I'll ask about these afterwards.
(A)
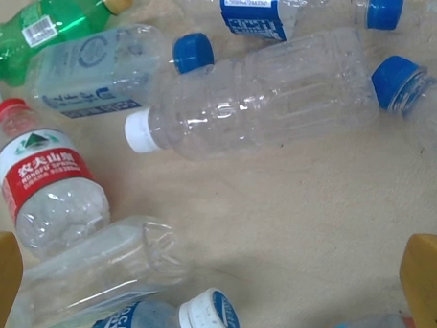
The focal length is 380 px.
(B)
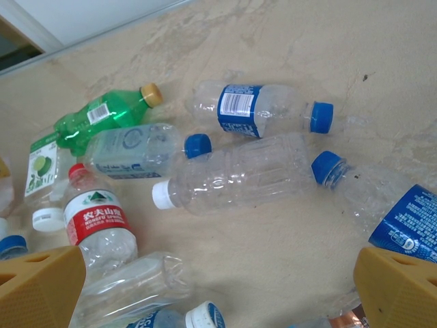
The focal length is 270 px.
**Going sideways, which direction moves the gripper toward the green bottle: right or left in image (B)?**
left

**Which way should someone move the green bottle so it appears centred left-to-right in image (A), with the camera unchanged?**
right

